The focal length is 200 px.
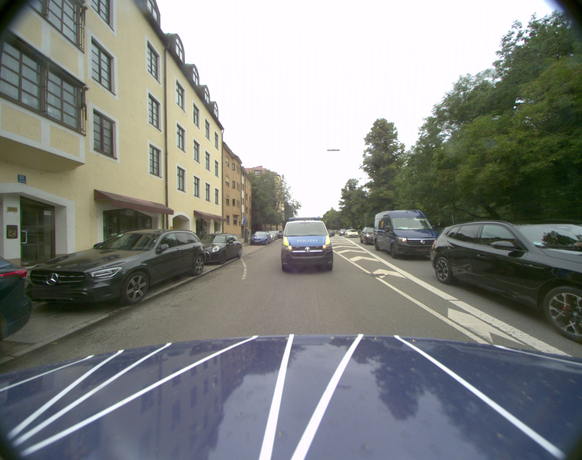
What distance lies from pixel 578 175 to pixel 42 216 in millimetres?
23106

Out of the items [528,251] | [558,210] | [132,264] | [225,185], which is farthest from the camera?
[225,185]

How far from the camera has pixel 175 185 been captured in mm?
15604

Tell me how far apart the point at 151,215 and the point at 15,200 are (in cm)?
630

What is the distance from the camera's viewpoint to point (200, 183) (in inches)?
786

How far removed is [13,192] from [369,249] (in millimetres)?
17540

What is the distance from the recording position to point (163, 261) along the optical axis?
5423 mm

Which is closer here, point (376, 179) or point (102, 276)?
point (102, 276)

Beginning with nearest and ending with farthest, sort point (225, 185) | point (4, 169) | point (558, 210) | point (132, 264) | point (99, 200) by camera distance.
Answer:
point (132, 264), point (4, 169), point (99, 200), point (558, 210), point (225, 185)

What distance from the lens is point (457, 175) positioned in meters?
12.6

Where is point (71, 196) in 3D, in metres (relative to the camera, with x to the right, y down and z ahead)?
(-8.77, -1.43, 8.12)

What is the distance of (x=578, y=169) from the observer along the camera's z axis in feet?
31.5

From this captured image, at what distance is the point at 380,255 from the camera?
12030 mm

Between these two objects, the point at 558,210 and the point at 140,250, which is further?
the point at 558,210

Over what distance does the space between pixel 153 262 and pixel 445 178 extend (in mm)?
18535

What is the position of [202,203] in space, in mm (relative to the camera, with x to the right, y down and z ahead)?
(-8995, -2942, 20608)

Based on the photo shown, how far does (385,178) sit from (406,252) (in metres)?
30.7

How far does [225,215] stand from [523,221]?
28731 mm

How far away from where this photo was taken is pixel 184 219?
57.7 feet

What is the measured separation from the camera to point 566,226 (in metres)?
11.8

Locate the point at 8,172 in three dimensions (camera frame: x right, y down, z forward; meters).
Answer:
(-8.72, -1.84, 6.29)

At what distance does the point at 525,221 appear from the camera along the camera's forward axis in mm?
14623

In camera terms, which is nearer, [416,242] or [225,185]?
[416,242]
